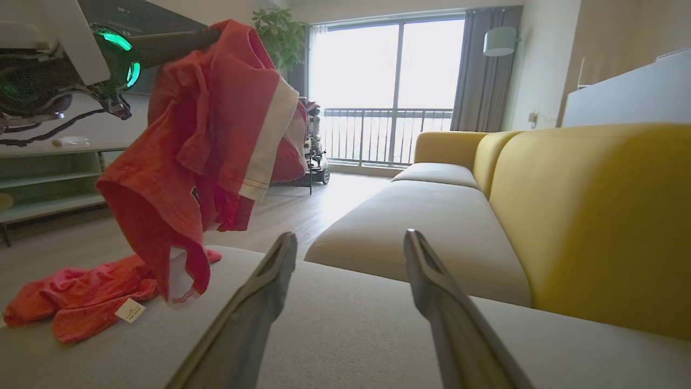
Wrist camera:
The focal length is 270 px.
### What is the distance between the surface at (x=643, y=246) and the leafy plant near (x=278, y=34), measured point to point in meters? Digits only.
3.73

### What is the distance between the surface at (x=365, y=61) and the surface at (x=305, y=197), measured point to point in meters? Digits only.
2.60

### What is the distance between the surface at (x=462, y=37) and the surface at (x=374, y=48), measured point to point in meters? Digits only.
1.22

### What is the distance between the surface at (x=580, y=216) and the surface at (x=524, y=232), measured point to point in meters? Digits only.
0.26

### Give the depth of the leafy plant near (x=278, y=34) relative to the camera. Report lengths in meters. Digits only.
3.13

